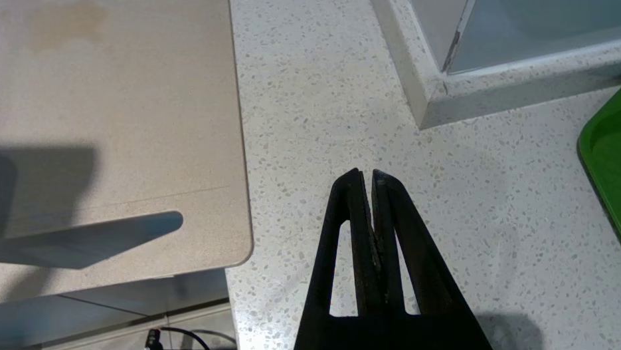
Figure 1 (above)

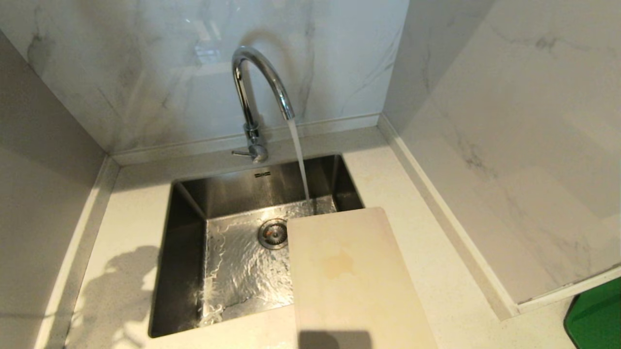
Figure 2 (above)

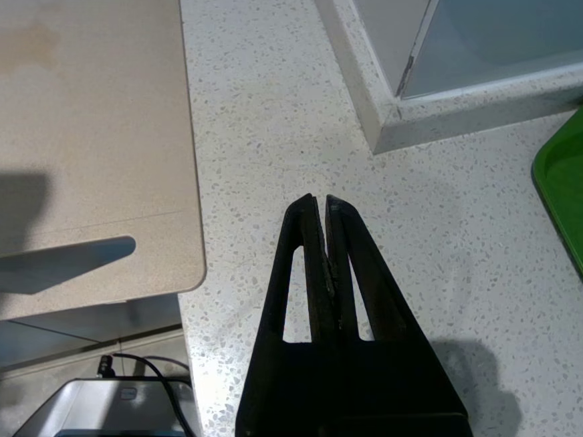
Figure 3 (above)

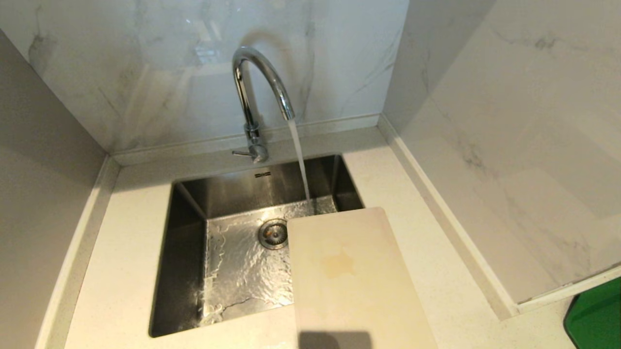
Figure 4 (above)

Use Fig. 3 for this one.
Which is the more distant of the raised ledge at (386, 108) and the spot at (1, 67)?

the spot at (1, 67)

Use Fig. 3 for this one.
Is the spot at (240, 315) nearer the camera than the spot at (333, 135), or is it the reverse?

the spot at (240, 315)

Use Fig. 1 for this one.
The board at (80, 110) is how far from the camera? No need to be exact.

39 cm

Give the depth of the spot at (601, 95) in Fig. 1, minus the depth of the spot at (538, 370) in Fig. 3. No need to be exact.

6 cm

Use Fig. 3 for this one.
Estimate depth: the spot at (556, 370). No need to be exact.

32 cm

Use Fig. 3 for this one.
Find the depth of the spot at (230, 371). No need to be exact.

32 cm

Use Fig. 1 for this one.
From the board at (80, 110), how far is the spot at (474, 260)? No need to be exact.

36 cm

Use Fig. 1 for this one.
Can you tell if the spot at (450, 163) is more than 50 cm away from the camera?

nope

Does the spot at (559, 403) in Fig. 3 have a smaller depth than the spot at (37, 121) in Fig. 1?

yep

